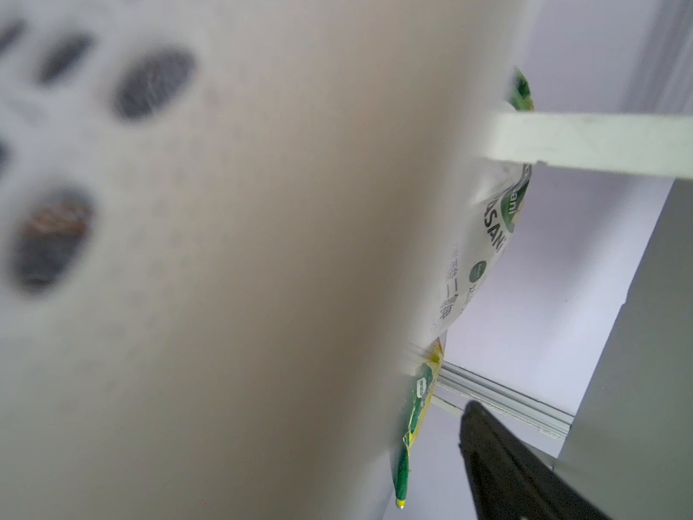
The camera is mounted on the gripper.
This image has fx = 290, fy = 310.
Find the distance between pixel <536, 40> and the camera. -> 31.5 centimeters
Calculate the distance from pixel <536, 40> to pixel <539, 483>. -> 39.5 centimeters
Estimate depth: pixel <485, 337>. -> 56.6 centimeters
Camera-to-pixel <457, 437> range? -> 60.9 centimeters
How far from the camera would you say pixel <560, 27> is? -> 30.3 centimeters
